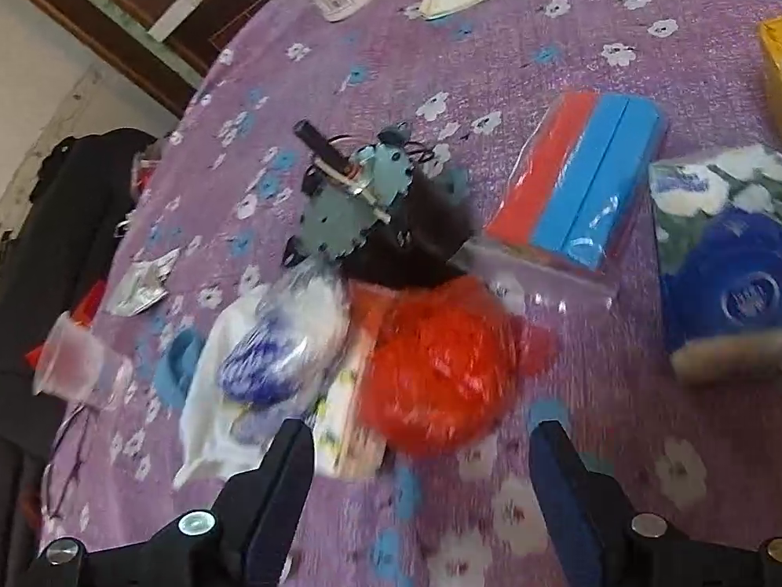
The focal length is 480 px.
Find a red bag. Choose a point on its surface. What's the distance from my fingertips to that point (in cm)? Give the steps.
Where the fingertips would meet: pixel (420, 436), depth ≈ 12.9 cm
Red bag: pixel (438, 382), depth ≈ 15.7 cm
Forward = object depth - fingertip depth = 15.7 - 12.9 = 2.8 cm
Right of the fingertips ≈ 0.6 cm
Down from the fingertips ≈ -1.1 cm
Total distance = sqrt(forward^2 + right^2 + down^2) = sqrt(2.8^2 + 0.6^2 + (-1.1)^2) = 3.1 cm
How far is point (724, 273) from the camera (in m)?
0.121
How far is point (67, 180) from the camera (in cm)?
118.5
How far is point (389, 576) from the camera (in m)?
0.162
